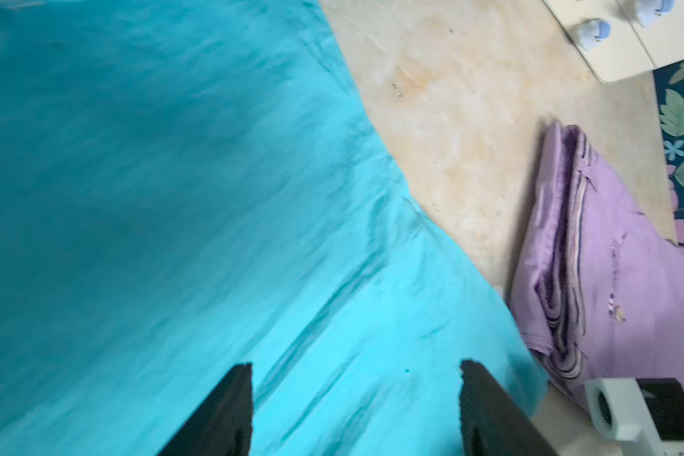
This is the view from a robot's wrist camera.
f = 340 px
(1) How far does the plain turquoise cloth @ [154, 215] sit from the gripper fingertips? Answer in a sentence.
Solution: Right now, the plain turquoise cloth @ [154, 215] is 10.8 centimeters from the gripper tips.
